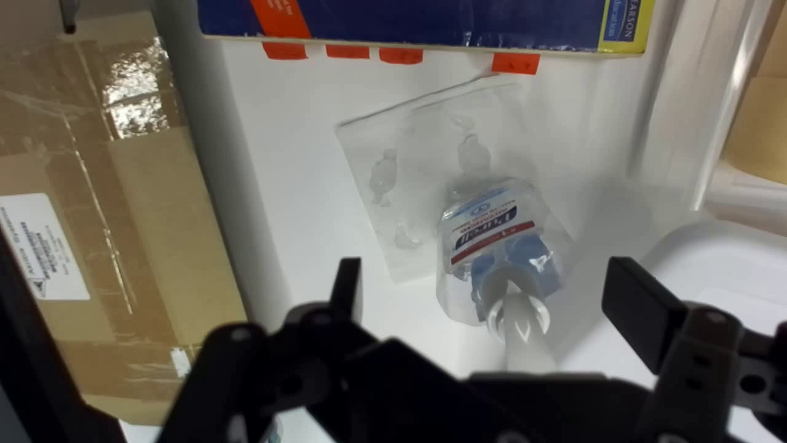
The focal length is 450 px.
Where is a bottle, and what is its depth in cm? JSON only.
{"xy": [504, 242], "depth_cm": 21.8}
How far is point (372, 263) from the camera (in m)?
0.34
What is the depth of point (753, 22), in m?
0.26
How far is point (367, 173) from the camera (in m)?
0.32
